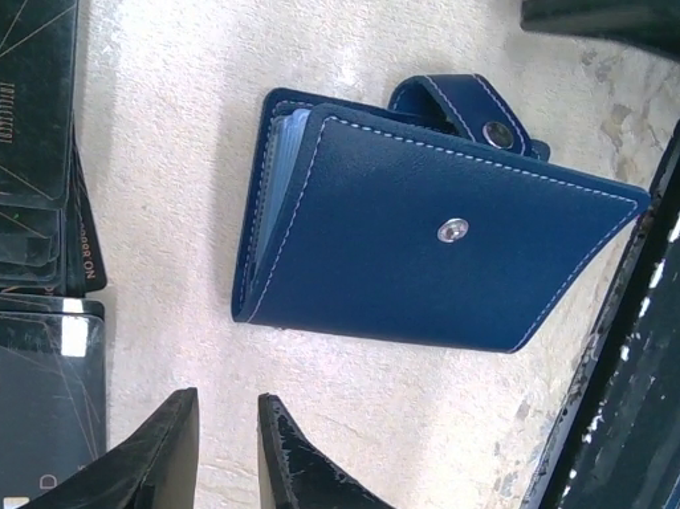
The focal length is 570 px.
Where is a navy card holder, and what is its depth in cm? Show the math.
Location: (422, 237)
Edges: (429, 344), (461, 75)
Size in the image = √((461 − 429)² + (344 − 75)²) = 271 px
Real size ≈ 8.4 cm
Depth = focal length × real size / size in the image = 570 × 8.4 / 271 = 17.7 cm
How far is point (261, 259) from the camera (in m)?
0.165
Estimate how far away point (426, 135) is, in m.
0.145
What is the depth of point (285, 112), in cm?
17.5
